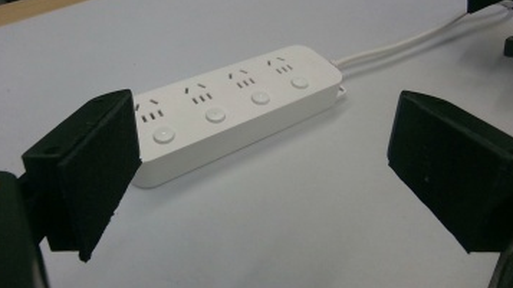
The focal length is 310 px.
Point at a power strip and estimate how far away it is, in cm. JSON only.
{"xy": [213, 113], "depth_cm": 23.8}
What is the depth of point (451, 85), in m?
0.334
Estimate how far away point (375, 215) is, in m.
0.220
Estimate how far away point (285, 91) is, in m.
0.264
